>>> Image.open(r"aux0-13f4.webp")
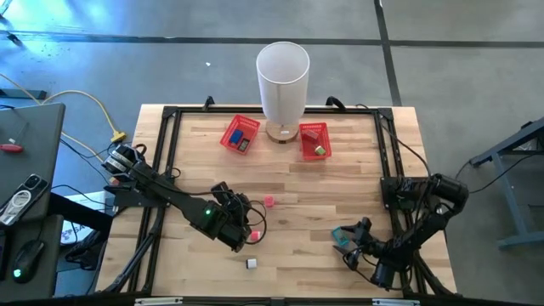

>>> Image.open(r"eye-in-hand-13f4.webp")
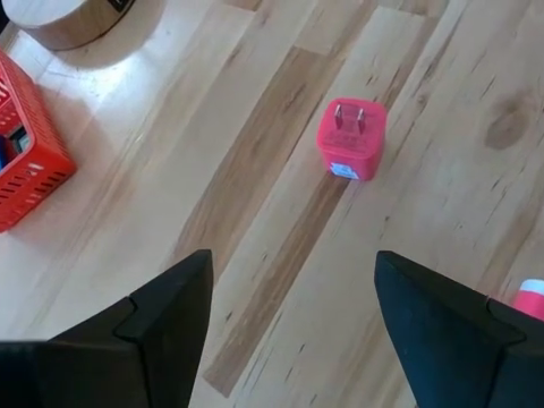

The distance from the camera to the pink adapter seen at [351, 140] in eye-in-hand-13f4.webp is 19.9 centimeters.
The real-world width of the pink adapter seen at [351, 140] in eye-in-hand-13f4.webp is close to 3.5 centimeters.
